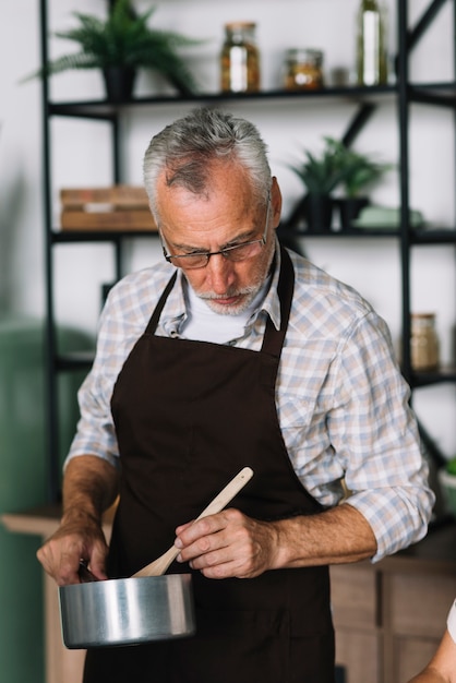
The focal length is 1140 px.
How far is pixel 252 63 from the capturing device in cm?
344

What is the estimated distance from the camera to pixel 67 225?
355cm

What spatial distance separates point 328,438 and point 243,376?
0.63 feet

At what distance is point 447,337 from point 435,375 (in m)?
0.33

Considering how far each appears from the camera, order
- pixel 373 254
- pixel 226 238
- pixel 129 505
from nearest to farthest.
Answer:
pixel 226 238 < pixel 129 505 < pixel 373 254

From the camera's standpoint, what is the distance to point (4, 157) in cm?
361

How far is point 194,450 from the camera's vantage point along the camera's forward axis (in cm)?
205

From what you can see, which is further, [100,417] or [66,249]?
[66,249]

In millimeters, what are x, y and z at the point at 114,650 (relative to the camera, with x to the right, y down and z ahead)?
(-210, 568, 2100)

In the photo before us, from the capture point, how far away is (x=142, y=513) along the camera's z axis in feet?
6.94

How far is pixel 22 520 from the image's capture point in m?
3.40

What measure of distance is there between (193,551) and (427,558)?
1303mm

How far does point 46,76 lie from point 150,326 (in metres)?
1.56

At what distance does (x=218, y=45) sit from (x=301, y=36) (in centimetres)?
29

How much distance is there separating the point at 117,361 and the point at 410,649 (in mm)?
1352

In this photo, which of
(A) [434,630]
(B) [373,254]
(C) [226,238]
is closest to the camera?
(C) [226,238]

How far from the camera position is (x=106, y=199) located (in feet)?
11.5

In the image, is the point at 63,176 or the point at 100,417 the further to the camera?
the point at 63,176

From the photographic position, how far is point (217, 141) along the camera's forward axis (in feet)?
6.04

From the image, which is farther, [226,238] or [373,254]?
[373,254]

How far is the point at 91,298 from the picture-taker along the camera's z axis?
13.0ft

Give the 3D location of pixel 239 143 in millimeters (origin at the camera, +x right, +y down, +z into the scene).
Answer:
(18, -320, 1844)

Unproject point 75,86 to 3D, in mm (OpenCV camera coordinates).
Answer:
(-519, -868, 3893)
